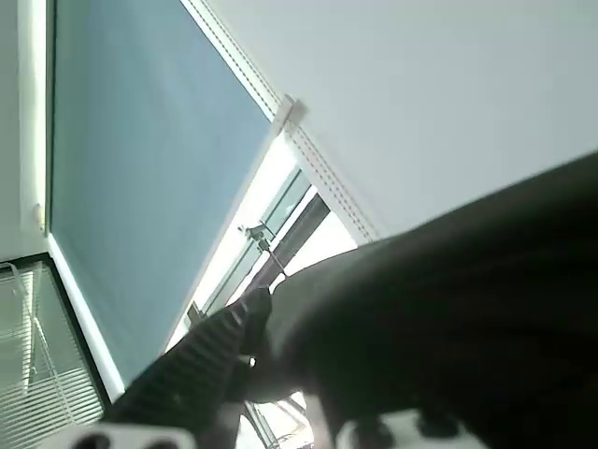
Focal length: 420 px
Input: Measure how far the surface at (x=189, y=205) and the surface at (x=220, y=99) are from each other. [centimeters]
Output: 24.6 cm
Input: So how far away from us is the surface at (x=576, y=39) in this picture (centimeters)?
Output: 36.5 cm
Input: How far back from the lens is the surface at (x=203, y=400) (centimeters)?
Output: 8.8 cm
